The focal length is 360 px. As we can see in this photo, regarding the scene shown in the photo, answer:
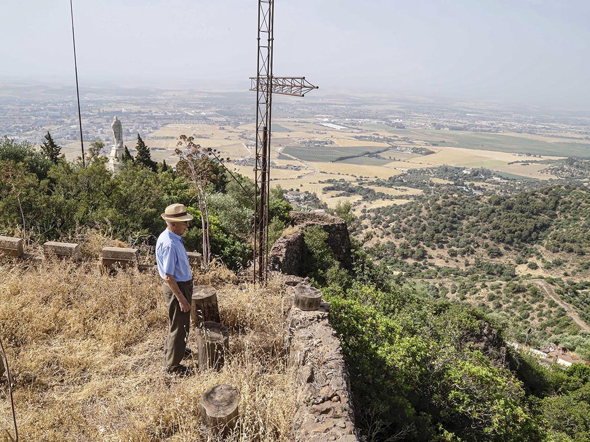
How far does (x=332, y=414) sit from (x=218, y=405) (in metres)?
1.05

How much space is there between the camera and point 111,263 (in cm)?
604

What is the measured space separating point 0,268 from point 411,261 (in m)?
43.9

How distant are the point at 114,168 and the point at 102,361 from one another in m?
19.2

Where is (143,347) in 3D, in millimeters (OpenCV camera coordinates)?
(-1917, 1596, 4621)

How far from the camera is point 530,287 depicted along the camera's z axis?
3333 centimetres

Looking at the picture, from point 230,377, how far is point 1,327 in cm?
302

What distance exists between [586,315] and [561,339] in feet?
21.6

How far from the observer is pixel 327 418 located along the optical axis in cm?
327

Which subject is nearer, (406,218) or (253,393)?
(253,393)

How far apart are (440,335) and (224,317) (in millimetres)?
7429

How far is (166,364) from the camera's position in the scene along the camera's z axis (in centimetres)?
415

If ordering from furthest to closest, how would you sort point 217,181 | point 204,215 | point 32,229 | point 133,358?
point 217,181, point 204,215, point 32,229, point 133,358

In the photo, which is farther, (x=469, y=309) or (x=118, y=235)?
(x=469, y=309)

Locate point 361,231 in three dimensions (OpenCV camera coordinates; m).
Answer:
(9.39, 1.46, 51.46)

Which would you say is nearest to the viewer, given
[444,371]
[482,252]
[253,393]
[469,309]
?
[253,393]

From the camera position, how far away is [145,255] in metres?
7.46

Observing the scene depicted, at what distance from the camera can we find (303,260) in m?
12.1

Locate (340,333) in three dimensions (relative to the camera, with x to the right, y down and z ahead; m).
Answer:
(0.69, 1.71, 5.55)

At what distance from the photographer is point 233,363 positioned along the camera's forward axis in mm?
3921

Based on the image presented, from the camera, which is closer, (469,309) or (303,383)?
(303,383)

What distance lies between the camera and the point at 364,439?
345cm

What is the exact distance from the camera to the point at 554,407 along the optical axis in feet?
45.4
